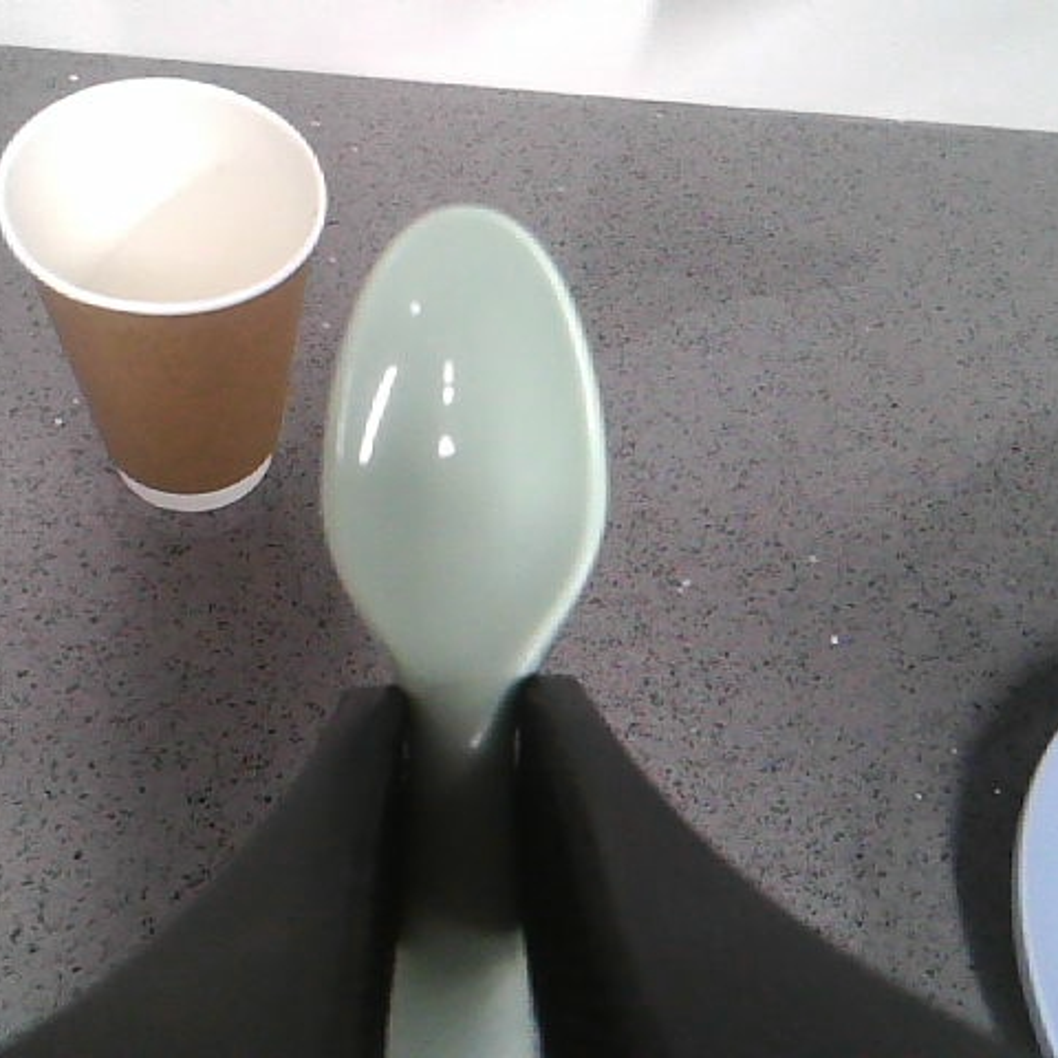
What's the grasp width for the cup at pixel x=170, y=285? Use a full sentence.
=> The real width of the cup at pixel x=170, y=285 is roughly 83 mm.
